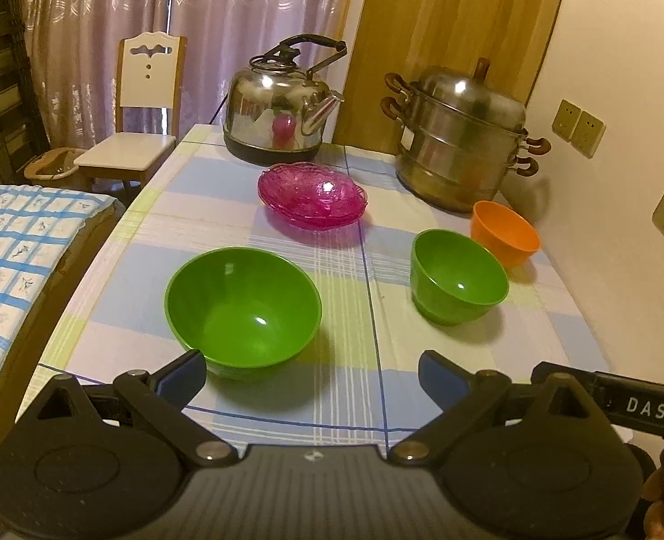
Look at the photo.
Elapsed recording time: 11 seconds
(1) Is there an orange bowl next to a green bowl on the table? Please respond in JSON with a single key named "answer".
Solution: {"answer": "yes"}
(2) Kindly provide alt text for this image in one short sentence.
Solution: A gripper faces colourful bowls and steel cookware on a cloth-covered table.
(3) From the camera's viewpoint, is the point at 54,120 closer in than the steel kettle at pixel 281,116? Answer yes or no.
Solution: No.
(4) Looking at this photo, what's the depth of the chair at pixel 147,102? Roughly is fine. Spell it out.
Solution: One thousand three hundred ninety millimetres.
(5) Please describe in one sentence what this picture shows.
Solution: A black two-fingered gripper is positioned before a table with a checked cloth, on which stand several colourful bowls, a steel kettle and a large lidded steel pot.
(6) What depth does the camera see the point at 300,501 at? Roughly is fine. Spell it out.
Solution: Forty-six millimetres.
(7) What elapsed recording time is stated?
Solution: 11 seconds
